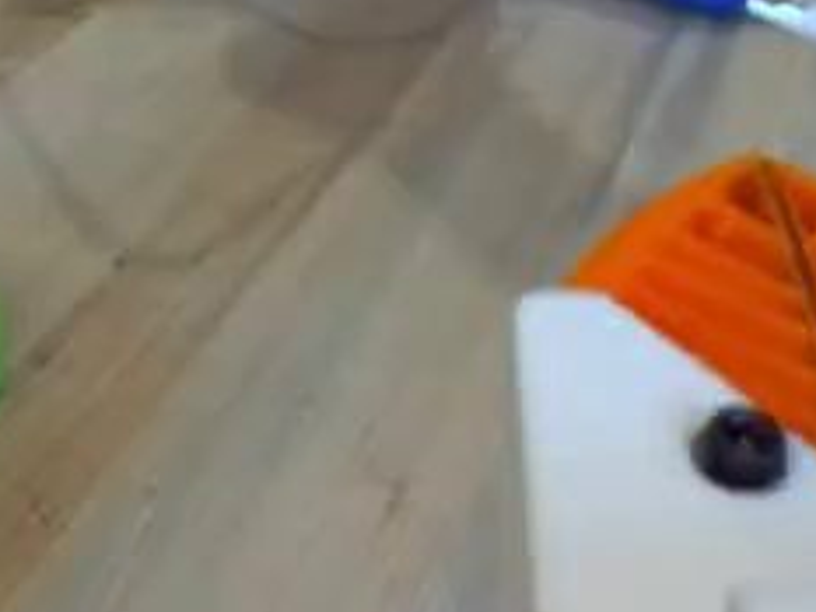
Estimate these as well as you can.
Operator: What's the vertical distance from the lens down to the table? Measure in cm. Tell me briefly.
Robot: It's 28.4 centimetres up.
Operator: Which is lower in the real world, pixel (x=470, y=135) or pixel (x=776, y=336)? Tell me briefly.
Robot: It's pixel (x=470, y=135).
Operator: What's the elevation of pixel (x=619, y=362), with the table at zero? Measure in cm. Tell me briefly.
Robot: Its height is 21.3 centimetres.
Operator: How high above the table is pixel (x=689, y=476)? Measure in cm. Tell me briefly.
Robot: Its height is 21.6 centimetres.
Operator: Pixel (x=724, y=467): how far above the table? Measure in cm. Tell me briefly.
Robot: Its height is 21.6 centimetres.
